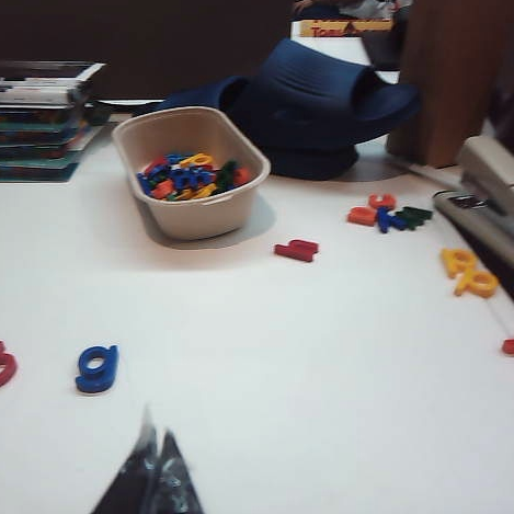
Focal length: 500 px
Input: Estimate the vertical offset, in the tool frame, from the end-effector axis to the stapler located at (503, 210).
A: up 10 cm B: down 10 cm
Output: B
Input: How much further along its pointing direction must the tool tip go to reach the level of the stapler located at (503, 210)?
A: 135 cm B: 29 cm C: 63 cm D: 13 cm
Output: B
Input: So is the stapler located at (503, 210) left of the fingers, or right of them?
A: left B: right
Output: B
